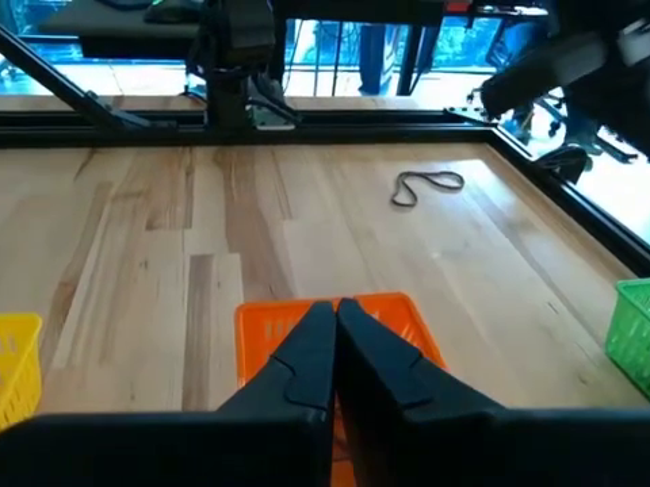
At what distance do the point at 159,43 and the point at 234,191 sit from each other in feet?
1.61

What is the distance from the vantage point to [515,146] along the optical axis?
0.60 metres

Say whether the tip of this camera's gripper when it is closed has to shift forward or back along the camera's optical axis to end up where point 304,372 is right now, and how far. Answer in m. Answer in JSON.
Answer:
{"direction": "back", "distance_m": 0.042}

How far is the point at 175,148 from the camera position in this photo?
0.55m

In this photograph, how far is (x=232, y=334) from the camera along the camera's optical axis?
0.32 metres

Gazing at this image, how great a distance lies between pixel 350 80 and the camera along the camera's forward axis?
11.230ft

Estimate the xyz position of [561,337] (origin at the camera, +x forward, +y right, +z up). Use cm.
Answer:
(35.2, 18.3, -7.3)

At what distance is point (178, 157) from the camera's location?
0.53 m

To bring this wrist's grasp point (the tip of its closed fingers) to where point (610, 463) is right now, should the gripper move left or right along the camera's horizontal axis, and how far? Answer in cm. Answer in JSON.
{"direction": "right", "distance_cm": 2.0}

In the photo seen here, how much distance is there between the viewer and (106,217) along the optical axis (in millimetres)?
416

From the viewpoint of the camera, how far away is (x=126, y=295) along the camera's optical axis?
0.34m

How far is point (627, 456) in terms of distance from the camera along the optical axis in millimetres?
37

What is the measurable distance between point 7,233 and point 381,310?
34.4 centimetres

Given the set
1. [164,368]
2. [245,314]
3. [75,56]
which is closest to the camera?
[245,314]

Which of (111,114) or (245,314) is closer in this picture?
(245,314)

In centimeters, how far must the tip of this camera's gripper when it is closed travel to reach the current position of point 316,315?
1.9

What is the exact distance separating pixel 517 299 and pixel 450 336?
0.08 meters

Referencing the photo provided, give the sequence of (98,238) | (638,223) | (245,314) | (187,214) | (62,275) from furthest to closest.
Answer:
(638,223), (187,214), (98,238), (62,275), (245,314)

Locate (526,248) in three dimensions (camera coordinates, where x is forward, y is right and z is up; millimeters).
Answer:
(443, 196, -5)

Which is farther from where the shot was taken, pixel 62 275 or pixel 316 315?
pixel 62 275

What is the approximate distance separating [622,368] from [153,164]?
1.608 ft

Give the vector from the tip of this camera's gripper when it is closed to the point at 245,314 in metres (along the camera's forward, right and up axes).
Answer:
(0.153, -0.051, -0.024)

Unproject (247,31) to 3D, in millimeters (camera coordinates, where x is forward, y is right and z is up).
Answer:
(474, -85, 231)

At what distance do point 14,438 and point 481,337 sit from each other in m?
0.35

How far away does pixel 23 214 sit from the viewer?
406 millimetres

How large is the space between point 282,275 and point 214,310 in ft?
0.22

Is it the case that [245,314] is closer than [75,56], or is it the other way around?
[245,314]
